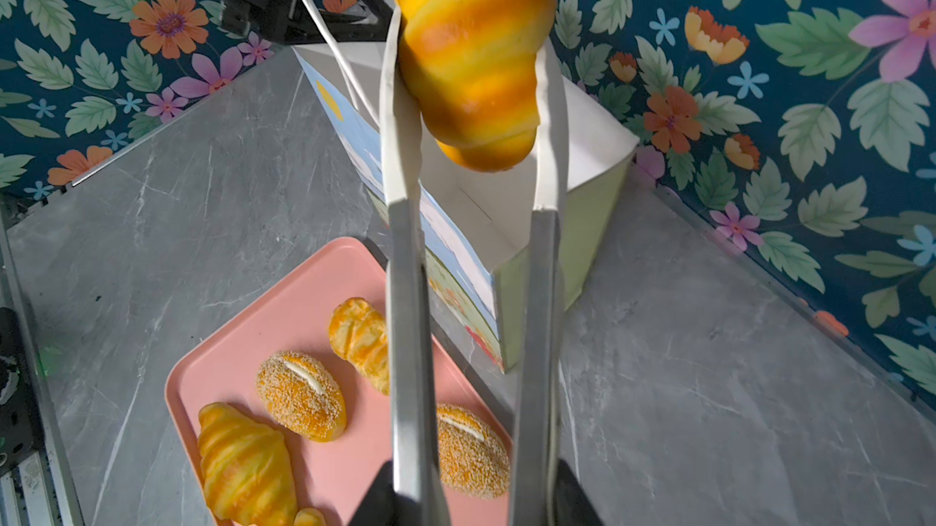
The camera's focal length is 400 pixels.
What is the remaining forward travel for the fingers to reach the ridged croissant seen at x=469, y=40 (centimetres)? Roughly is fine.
6
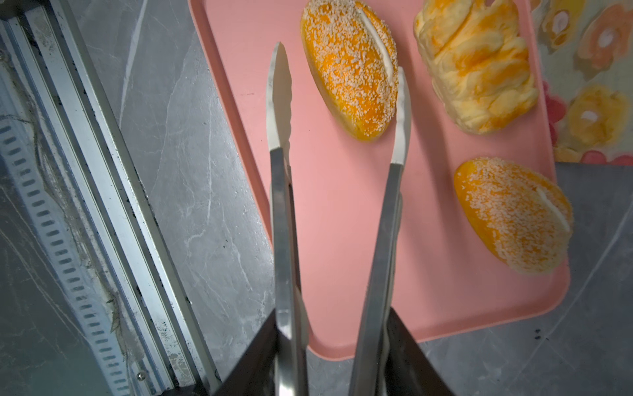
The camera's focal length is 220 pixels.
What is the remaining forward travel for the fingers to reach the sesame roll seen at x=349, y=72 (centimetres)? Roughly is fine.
12
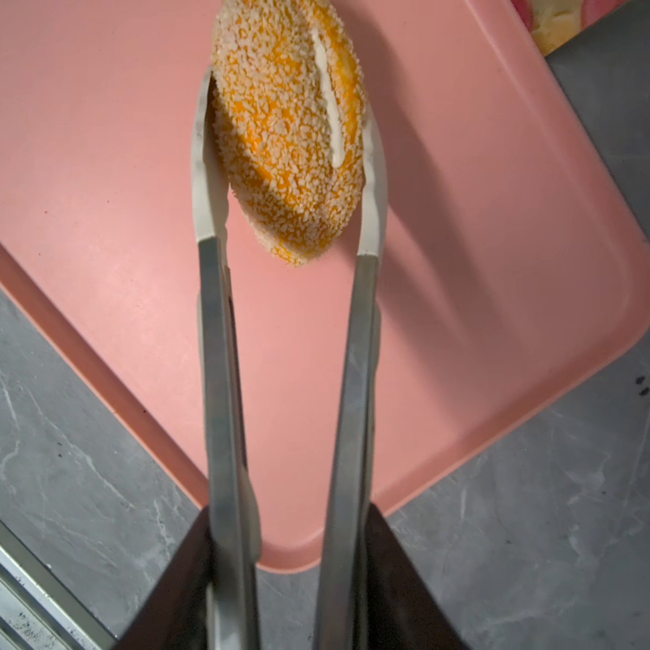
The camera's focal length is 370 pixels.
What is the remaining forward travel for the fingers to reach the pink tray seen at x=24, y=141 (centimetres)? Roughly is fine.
15
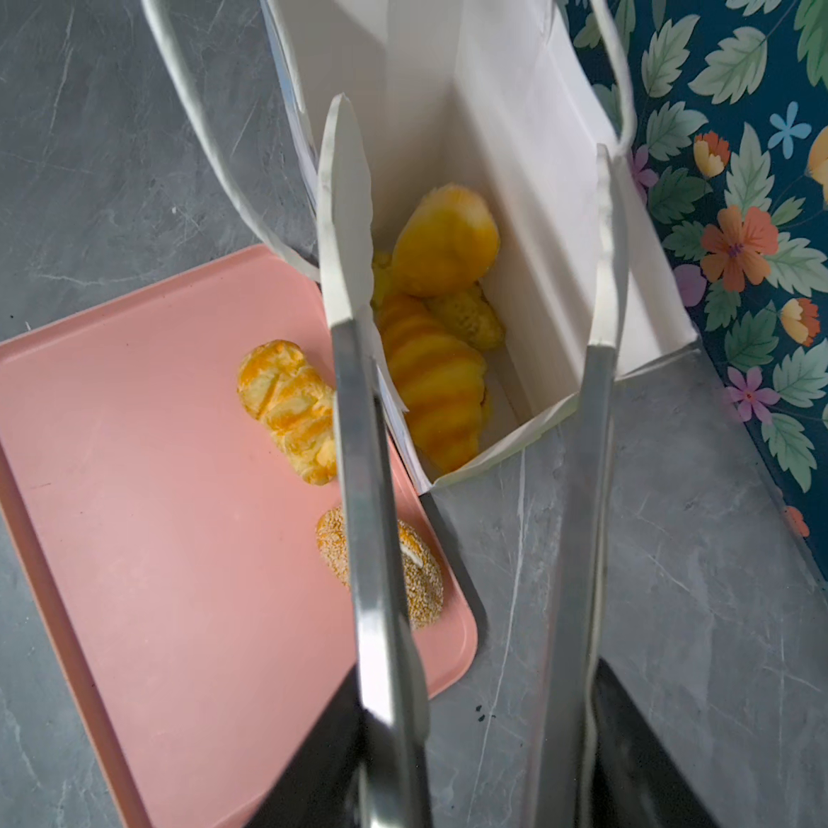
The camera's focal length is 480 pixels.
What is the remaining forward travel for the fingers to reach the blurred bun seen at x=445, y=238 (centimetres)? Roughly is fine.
24
